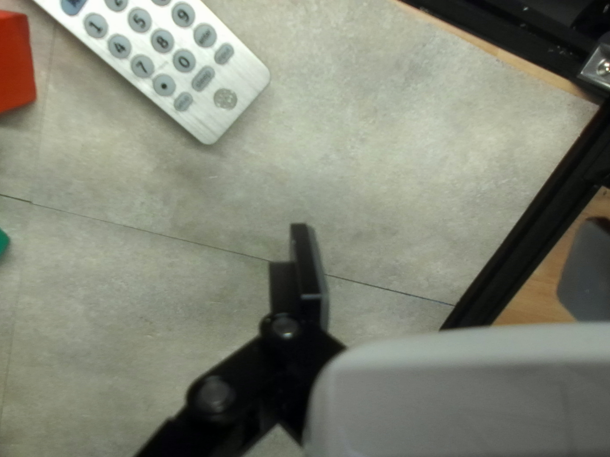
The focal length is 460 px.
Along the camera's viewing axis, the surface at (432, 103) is 257mm out.
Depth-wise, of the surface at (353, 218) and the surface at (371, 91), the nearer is the surface at (371, 91).
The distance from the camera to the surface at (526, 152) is 284mm.
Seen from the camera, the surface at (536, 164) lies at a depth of 290mm.
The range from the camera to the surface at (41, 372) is 313mm.
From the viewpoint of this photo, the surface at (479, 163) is 283mm away.
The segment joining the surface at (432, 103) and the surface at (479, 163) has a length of 53mm.
